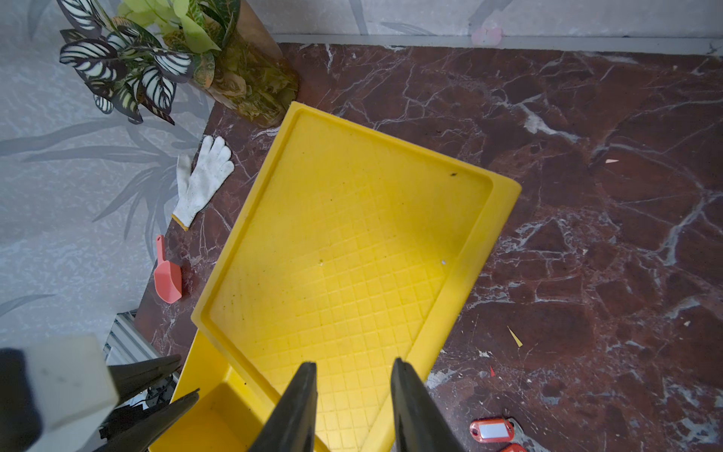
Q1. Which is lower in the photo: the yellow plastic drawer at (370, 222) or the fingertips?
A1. the fingertips

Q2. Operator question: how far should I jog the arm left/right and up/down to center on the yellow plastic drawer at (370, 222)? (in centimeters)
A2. right: 1.1 / up: 1.2

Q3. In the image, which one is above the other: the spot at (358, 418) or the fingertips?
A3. the fingertips

